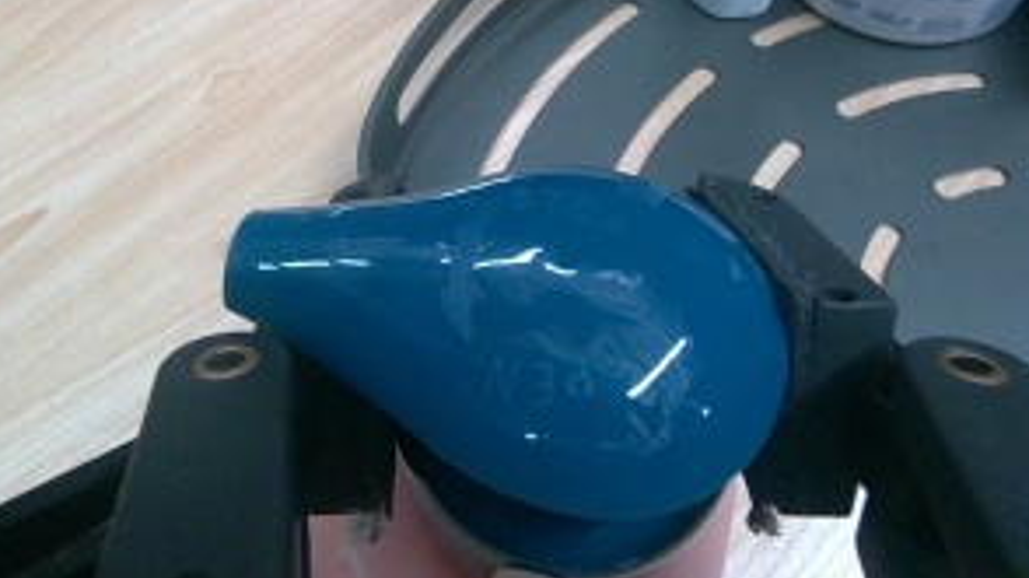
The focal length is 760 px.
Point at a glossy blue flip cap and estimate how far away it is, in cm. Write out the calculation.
Position in the image: (540, 310)
Opposite edges: (295, 346), (785, 346)
Span in pixels = 785 − 295 = 490 px
True span ≈ 5.0 cm
Distance from the camera = focal length × true span ÷ span in pixels = 760 × 5.0 ÷ 490 = 7.8 cm
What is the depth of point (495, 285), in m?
0.074
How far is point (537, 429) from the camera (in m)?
0.070
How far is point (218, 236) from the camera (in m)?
0.241
